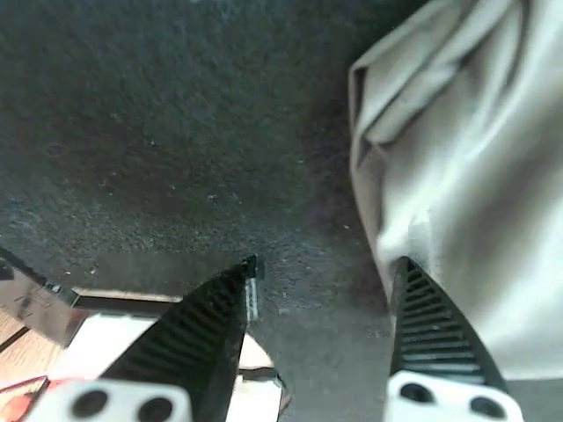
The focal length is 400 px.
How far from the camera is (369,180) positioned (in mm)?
118

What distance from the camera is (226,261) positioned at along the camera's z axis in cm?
14.9

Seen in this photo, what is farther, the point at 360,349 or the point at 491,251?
the point at 360,349

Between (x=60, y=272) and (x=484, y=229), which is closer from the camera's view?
(x=484, y=229)

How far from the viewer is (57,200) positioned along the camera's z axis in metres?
0.142

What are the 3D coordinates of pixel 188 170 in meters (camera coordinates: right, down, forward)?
(-0.028, -0.011, 0.127)

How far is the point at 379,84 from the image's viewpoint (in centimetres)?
10.1

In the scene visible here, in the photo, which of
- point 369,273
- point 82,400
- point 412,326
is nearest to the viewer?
point 82,400

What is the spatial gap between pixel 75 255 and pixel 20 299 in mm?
42

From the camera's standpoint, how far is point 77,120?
0.122m

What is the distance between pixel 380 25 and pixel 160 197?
0.279 ft

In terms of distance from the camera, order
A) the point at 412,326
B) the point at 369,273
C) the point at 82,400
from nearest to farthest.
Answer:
the point at 82,400, the point at 412,326, the point at 369,273

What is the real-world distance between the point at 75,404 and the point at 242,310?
49 mm

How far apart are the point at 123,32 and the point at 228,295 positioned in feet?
0.245

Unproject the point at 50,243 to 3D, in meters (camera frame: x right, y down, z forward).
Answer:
(-0.088, 0.015, 0.155)

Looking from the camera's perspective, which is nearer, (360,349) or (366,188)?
(366,188)

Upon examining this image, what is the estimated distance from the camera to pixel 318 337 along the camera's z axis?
0.169 meters

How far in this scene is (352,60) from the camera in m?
0.101

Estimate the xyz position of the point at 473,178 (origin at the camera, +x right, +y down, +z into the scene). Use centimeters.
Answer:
(5.5, -0.8, 11.3)

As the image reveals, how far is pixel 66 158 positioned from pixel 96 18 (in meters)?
0.048

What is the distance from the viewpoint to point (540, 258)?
0.115m

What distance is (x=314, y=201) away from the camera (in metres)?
0.128

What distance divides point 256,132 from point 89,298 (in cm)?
11.2
